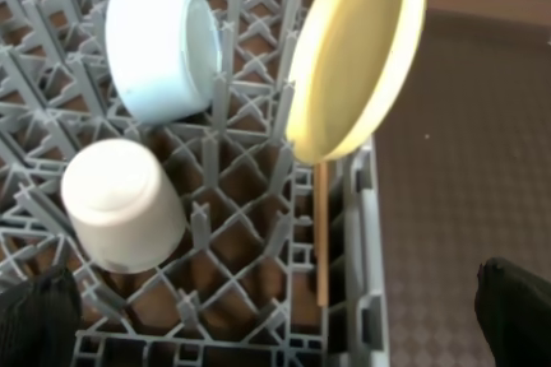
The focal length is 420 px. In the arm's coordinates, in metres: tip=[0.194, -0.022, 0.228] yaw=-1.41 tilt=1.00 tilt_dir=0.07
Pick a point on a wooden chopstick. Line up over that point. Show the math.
Wooden chopstick: pixel (320, 232)
Going straight down, the gripper lands at: (224, 351)
Error right in the picture: about 0.071 m
Error up in the picture: about 0.086 m
Picture right, in the arm's axes = (cos(yaw), sin(yaw)) = (cos(-1.41), sin(-1.41)) = (0.160, -0.987)
Picture up, in the arm's axes = (-sin(yaw), cos(yaw)) = (0.987, 0.160)
Move = error right * picture right + error up * picture up = 0.071 * (0.160, -0.987) + 0.086 * (0.987, 0.160) = (0.096, -0.056) m
Target = tip + move = (0.194, -0.022) + (0.096, -0.056) = (0.290, -0.078) m
Distance to move = sqrt(0.096^2 + (-0.056)^2) = 0.111 m
Lined up before the move (within 0.02 m)? 0.111 >= 0.02, so no
